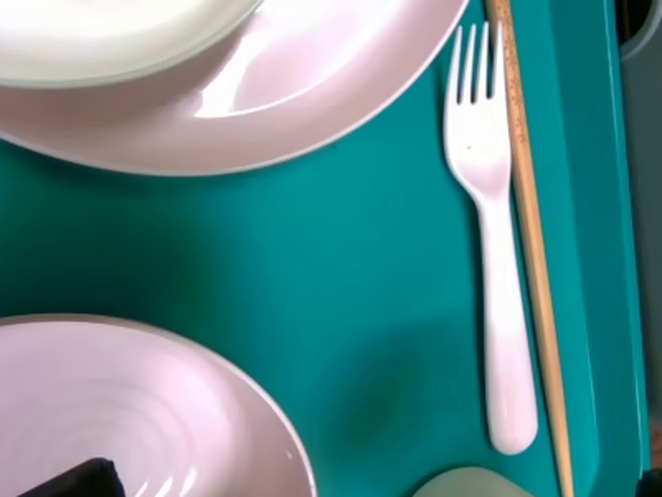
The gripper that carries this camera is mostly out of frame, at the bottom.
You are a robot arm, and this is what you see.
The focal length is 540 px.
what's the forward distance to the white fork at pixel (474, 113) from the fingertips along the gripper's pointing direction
About 12.2cm, forward only.

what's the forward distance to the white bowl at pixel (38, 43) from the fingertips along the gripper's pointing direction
About 7.9cm, forward only.

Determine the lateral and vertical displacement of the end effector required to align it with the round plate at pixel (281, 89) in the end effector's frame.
Move 2.8cm left and 5.8cm up.

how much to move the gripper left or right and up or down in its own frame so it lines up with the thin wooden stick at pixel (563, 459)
The gripper should go 8.1cm right and 9.3cm down.

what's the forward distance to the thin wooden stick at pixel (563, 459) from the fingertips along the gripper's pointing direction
About 10.8cm, forward only.

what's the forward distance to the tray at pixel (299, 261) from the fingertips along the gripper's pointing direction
About 9.5cm, forward only.

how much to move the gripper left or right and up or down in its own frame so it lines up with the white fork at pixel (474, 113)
Shift 3.3cm right and 4.9cm up.

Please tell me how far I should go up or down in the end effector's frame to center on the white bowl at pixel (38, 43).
Move 7.1cm up.

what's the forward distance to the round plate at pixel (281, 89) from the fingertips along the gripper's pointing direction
About 9.8cm, forward only.

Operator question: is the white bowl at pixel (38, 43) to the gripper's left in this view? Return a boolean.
true

